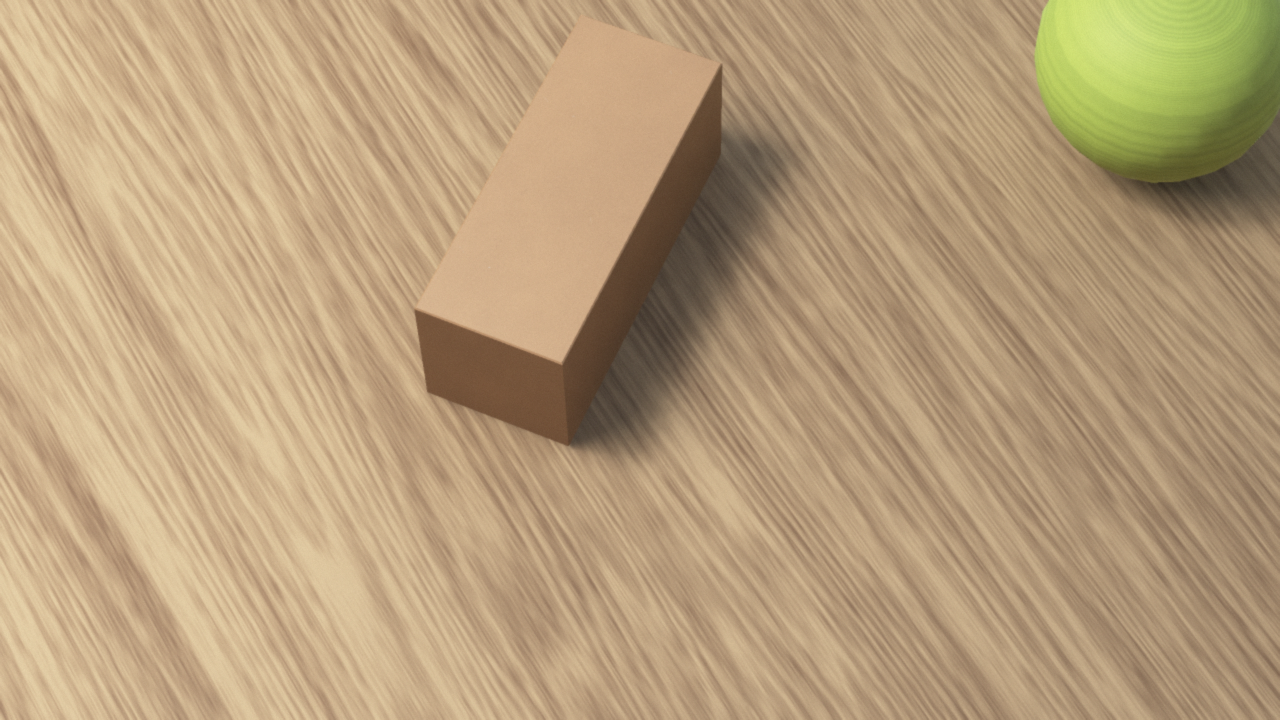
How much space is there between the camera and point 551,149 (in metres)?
0.802

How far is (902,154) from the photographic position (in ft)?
2.803

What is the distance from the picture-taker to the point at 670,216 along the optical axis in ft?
2.699

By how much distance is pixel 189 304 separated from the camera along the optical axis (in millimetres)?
832

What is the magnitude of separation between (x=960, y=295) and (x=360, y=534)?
0.606ft

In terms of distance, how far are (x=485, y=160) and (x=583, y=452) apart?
0.103 metres

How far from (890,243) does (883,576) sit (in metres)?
0.108

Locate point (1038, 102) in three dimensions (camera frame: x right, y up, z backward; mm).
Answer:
(119, 77, -863)

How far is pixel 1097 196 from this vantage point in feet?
2.775

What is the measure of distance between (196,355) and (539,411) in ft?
0.340

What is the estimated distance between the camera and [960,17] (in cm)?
88.0

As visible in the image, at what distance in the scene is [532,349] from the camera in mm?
769

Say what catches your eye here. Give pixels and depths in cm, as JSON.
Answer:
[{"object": "block", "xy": [571, 230], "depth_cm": 78.8}]

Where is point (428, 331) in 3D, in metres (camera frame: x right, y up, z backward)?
(-0.057, 0.008, -0.784)

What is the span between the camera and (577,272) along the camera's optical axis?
2.563 feet
